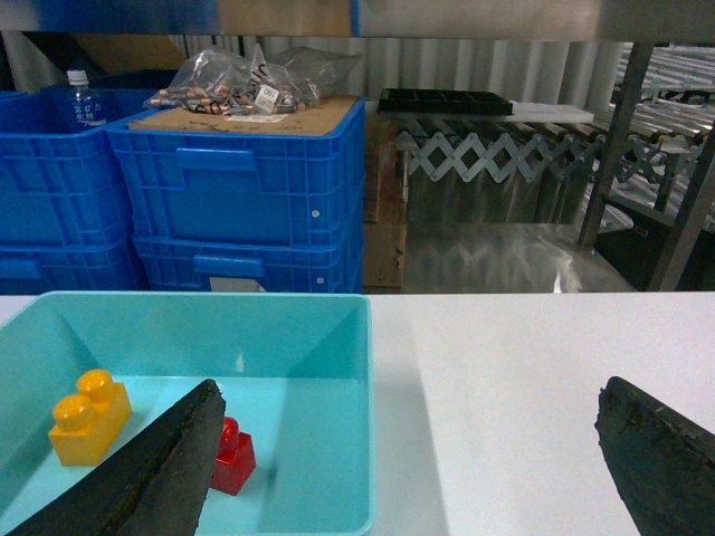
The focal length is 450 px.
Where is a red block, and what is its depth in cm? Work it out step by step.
Location: (235, 466)
Endpoints: (229, 492), (242, 432)
Apparent span = sqrt((242 - 229)^2 + (492 - 432)^2) = 61 px
True span: about 4.5 cm
Distance from the camera = focal length * true span / apparent span = 450 * 4.5 / 61 = 33.2 cm
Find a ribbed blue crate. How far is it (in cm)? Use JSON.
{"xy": [231, 189], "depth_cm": 61.5}
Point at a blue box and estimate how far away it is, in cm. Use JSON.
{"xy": [286, 356], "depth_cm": 45.3}
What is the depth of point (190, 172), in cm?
60.9
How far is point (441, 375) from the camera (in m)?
0.482
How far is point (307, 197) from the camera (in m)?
0.609
